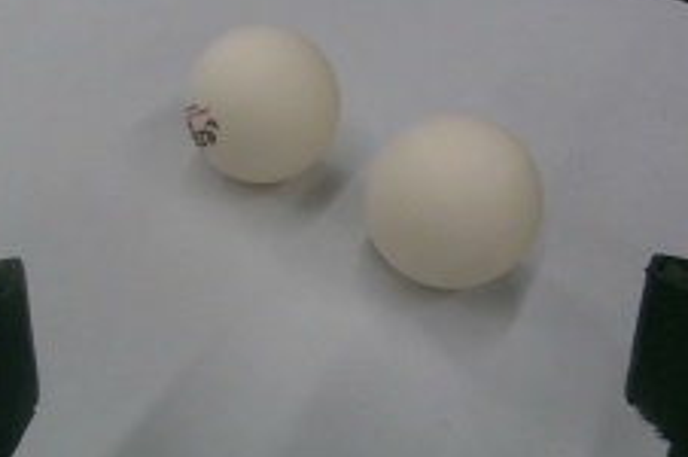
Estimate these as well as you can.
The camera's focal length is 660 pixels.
the white ball at <263, 111> grasp width (cm): 3.7
the white ball at <263, 111> range from camera (cm): 15.6
